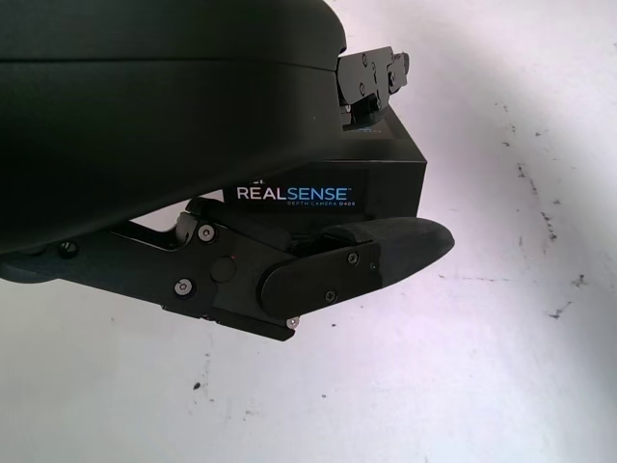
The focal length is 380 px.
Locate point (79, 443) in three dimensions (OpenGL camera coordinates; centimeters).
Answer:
(-10.1, -9.6, -16.6)

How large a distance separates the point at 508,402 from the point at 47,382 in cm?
21.9

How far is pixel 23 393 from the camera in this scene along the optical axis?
175mm

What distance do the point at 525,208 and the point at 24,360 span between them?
28.0 cm

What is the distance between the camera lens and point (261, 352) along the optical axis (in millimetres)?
184

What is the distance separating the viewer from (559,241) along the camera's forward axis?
0.706 feet

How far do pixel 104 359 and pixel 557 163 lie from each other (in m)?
0.284

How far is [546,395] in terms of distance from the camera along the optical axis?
18.0cm

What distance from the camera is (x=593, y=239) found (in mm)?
217

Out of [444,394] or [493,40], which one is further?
[493,40]

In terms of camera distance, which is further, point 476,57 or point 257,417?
point 476,57

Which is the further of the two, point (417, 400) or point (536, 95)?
point (536, 95)

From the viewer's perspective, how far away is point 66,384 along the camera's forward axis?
0.579 ft

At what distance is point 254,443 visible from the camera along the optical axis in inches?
6.58

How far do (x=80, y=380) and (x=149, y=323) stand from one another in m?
0.039

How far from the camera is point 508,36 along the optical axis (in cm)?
27.6

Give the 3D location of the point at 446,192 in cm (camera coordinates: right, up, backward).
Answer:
(8.3, 2.1, -22.6)

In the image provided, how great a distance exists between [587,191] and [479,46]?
12.6 centimetres

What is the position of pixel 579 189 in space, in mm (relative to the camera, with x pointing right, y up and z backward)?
(168, 24, -231)

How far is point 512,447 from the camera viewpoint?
0.170 m

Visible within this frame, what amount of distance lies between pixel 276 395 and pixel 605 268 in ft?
0.630
